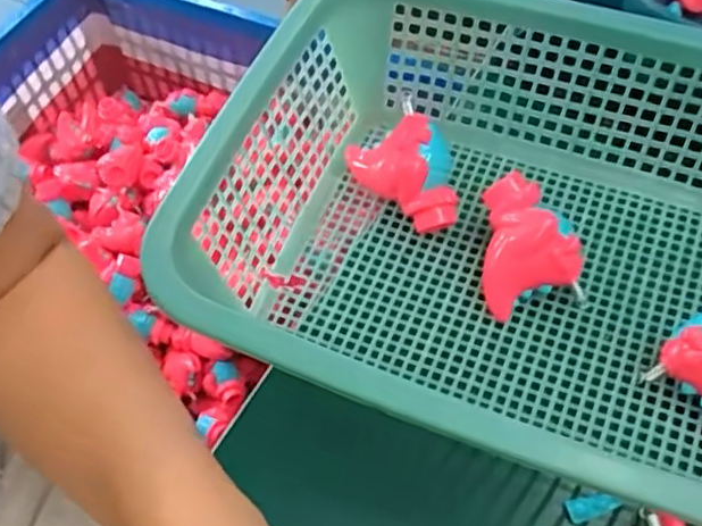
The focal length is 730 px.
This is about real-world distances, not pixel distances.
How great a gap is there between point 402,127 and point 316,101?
0.056 m

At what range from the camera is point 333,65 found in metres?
0.465

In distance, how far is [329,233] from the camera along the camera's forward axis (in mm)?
460

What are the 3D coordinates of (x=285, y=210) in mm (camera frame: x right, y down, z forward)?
(-40, -31, 444)

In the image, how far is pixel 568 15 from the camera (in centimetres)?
42.4

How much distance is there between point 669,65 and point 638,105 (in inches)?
1.22

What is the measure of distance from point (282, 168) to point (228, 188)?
0.167 ft

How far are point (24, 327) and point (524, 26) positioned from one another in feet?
1.045

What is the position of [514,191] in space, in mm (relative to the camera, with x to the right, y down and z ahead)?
(91, -39, 408)

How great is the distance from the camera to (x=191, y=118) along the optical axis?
1.027 m

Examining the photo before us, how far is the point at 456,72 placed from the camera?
47.1cm

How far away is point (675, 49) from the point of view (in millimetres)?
412

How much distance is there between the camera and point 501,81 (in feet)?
1.530

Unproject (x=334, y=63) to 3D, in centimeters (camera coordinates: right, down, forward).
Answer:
(-1.1, -12.4, 46.6)

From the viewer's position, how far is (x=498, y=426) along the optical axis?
292 millimetres

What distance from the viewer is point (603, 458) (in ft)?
0.927
